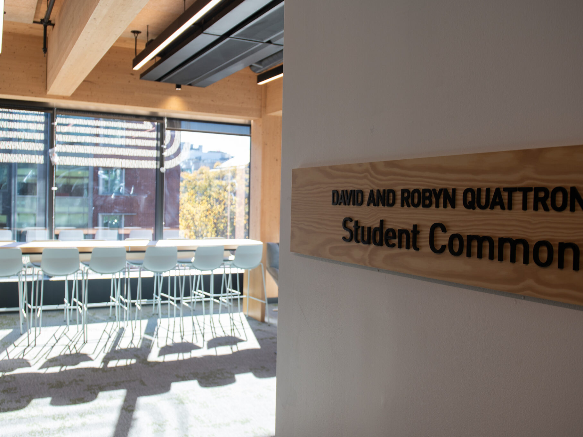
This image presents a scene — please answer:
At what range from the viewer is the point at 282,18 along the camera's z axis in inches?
157

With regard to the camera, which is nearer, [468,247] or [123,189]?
[468,247]

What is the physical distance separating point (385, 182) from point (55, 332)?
5.06m

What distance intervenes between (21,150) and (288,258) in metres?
5.74

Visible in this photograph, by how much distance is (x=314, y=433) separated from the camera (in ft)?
6.46

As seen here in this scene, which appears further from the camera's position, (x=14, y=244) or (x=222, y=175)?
(x=222, y=175)

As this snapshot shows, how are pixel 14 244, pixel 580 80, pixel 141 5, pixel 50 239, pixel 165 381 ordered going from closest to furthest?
pixel 580 80 < pixel 141 5 < pixel 165 381 < pixel 14 244 < pixel 50 239

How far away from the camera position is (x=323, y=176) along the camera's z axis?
1.88 metres

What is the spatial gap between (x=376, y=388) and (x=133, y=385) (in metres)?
2.86

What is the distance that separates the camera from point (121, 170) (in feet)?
23.2

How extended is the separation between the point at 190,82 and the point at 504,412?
5746 millimetres

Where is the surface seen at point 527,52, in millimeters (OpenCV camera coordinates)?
(582, -412, 1235)

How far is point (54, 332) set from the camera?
17.9 feet

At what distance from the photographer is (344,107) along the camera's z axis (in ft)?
5.98

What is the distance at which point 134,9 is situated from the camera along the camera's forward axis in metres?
3.29

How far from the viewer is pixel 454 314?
142 cm

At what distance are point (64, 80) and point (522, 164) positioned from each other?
17.2ft

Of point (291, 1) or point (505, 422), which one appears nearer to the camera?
point (505, 422)

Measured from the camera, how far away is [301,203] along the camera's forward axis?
201cm

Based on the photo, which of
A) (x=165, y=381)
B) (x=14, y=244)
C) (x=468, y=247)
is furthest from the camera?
(x=14, y=244)

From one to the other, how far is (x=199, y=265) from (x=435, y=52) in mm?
4656

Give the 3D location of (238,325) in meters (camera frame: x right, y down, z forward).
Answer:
(-0.66, 1.32, 6.08)

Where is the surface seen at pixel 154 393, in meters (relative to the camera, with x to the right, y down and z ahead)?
(-1.06, 1.36, 3.79)
